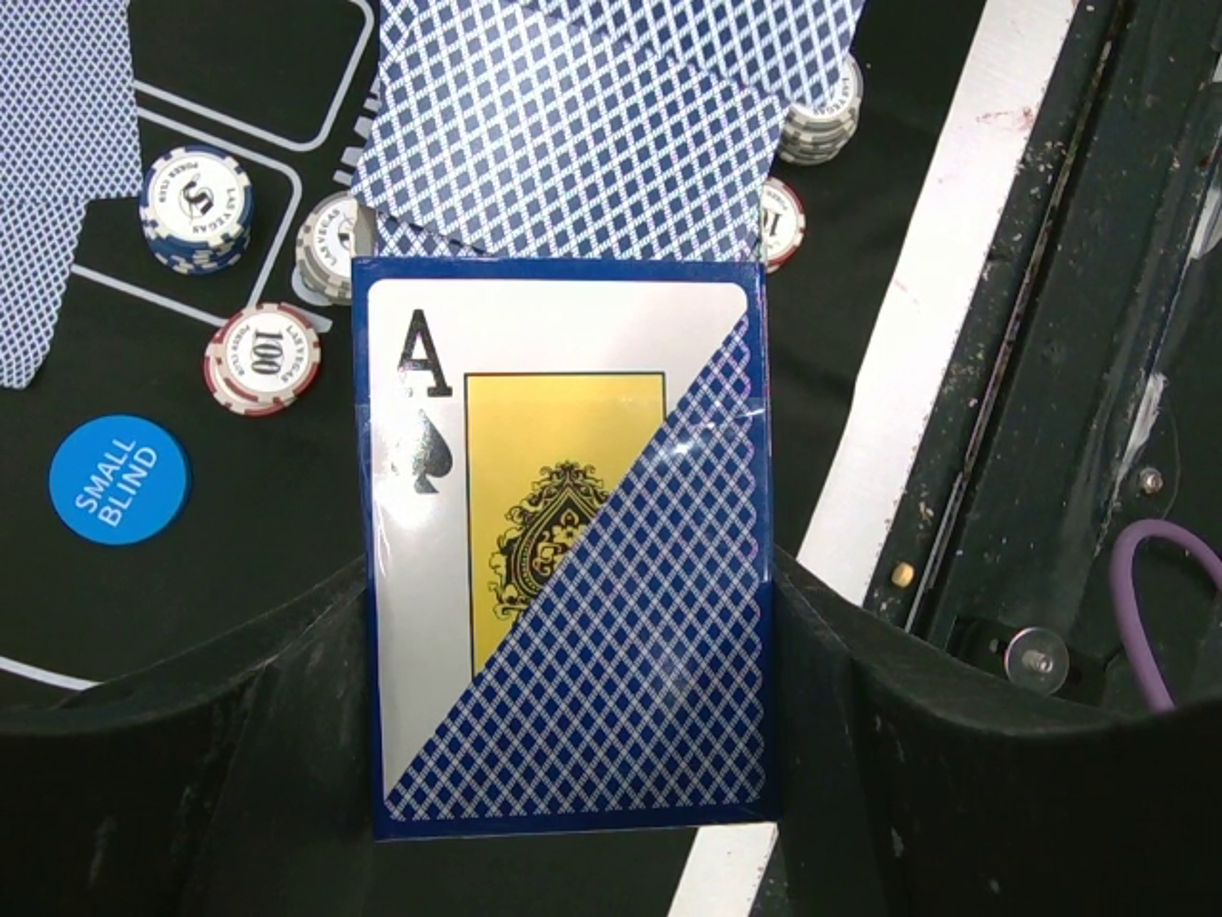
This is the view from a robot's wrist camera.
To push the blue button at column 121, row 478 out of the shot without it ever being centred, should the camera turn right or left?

right

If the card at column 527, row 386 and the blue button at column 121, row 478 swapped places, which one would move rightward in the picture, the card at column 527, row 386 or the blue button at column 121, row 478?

the blue button

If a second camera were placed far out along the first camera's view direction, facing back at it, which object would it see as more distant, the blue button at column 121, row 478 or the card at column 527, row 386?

the card

